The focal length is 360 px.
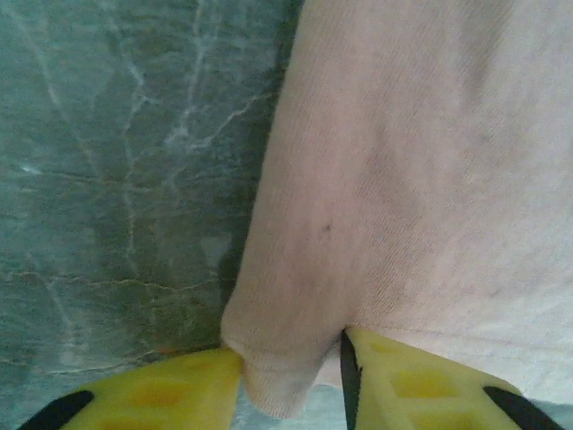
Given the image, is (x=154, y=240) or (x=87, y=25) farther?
(x=154, y=240)

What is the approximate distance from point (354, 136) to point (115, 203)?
44 millimetres

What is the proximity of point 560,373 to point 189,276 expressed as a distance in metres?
0.131

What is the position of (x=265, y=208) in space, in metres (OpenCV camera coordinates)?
(-0.004, -0.001, 0.068)

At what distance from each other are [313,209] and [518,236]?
0.055 m

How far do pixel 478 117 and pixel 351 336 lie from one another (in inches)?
2.08

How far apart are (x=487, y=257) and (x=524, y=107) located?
3.7 cm

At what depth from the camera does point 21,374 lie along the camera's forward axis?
3.20 inches

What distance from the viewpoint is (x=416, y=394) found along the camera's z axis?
6.6 centimetres

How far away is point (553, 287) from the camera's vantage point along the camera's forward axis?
100 millimetres

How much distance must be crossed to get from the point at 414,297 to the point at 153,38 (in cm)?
7.8

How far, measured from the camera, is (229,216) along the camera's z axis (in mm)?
69

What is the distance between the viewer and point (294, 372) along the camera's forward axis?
8.7cm

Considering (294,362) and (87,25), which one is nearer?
(87,25)

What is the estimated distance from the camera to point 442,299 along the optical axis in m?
0.091

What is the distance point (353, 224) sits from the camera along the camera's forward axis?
0.243 ft

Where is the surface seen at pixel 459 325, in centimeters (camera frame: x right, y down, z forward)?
(4.8, 3.1, 9.9)

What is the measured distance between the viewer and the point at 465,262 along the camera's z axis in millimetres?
87

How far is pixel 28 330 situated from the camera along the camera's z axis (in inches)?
2.93

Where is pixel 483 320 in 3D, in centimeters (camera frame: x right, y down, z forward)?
(5.5, 2.9, 10.0)
